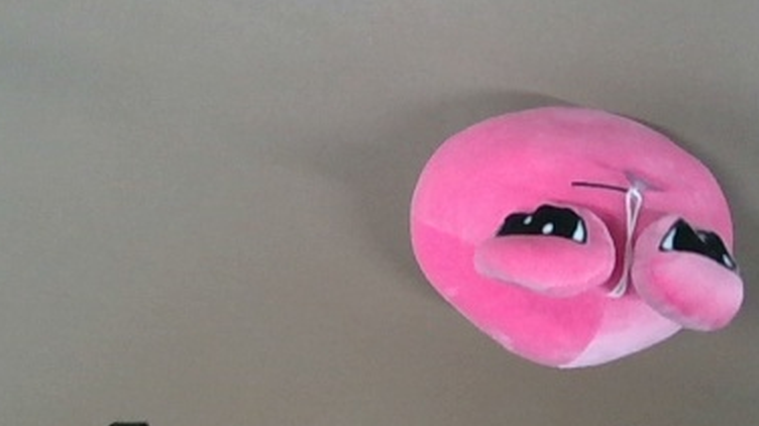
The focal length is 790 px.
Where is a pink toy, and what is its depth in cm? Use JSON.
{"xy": [572, 229], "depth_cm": 35.3}
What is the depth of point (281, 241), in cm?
55.3
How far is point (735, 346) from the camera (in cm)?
52.9
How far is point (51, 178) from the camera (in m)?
0.564
